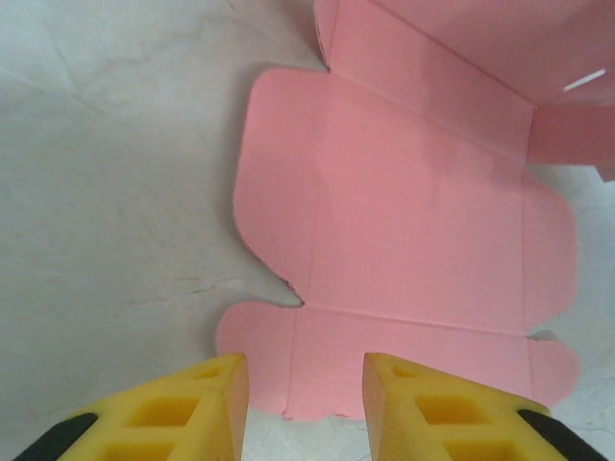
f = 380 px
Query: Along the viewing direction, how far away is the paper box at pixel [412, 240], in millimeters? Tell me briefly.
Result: About 176 mm.
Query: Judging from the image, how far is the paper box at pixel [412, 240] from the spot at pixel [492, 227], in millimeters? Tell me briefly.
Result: The distance is about 62 mm.
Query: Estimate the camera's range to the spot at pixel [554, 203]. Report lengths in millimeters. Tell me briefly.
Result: 244 mm from the camera.
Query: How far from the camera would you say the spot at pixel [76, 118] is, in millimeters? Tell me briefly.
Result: 114 mm or so.
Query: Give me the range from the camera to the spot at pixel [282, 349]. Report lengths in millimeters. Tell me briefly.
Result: 136 mm.
